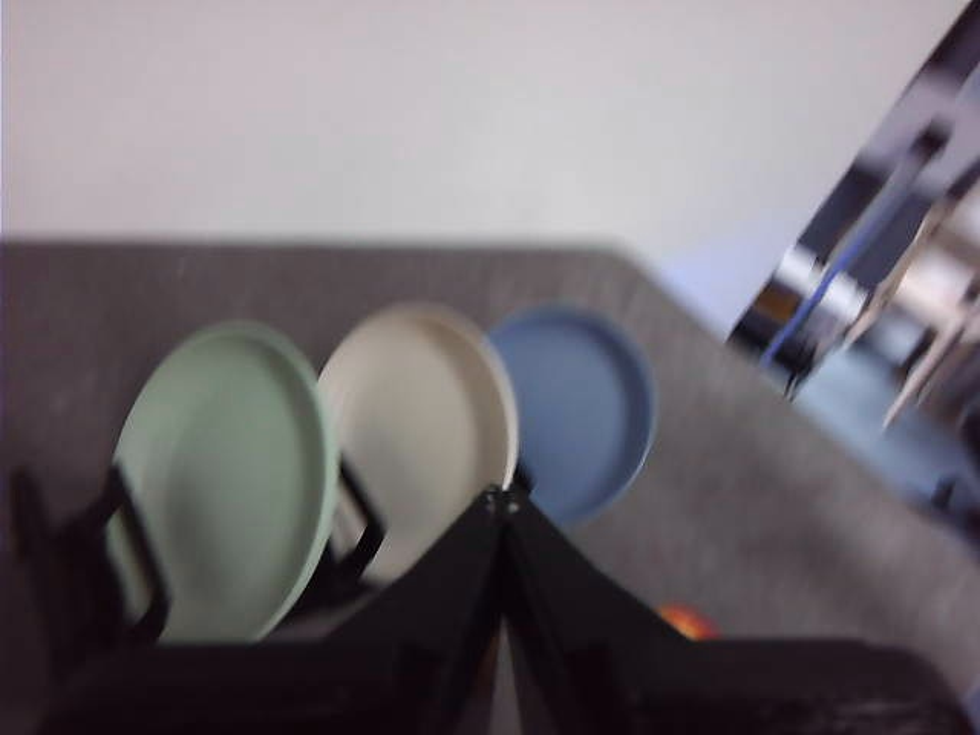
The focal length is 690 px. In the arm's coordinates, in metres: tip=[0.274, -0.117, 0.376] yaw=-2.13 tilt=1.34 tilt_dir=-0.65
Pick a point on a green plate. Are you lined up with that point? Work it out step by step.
Green plate: pixel (225, 452)
Where the gripper would land, going straight down: below the picture
Offset right in the picture: about -0.094 m
Offset up in the picture: about 0.254 m
Picture right, in the arm's axes = (cos(yaw), sin(yaw)) = (cos(-2.13), sin(-2.13)) = (-0.531, -0.848)
Picture up, in the arm's axes = (-sin(yaw), cos(yaw)) = (0.848, -0.531)
Move = offset right * picture right + offset up * picture up = -0.094 * (-0.531, -0.848) + 0.254 * (0.848, -0.531) = (0.265, -0.055) m
Goal = tip + move = (0.274, -0.117) + (0.265, -0.055) = (0.539, -0.172) m
Distance to move = sqrt(0.265^2 + (-0.055)^2) = 0.271 m
Lined up (within 0.02 m)? 0.271 >= 0.02, so no
